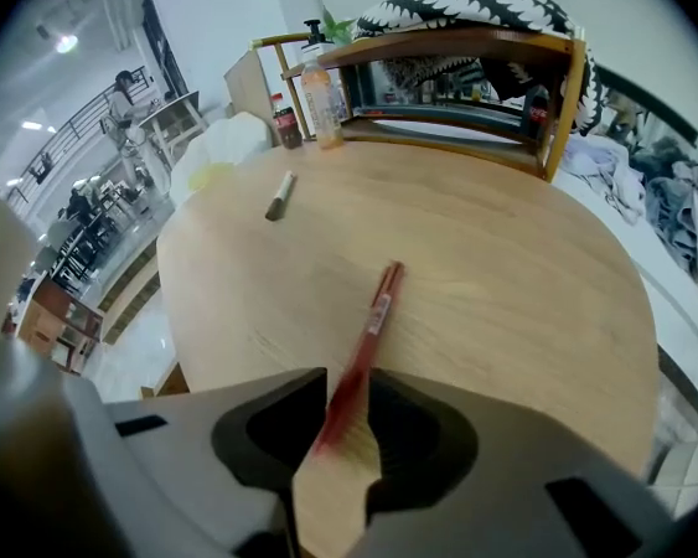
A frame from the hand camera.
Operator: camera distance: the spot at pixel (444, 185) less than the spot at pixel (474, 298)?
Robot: no
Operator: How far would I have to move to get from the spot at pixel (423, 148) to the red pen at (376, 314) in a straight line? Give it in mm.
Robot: 370
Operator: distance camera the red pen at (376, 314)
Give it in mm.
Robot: 136
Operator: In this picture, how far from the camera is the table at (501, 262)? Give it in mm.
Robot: 144
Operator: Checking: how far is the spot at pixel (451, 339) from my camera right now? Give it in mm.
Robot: 118
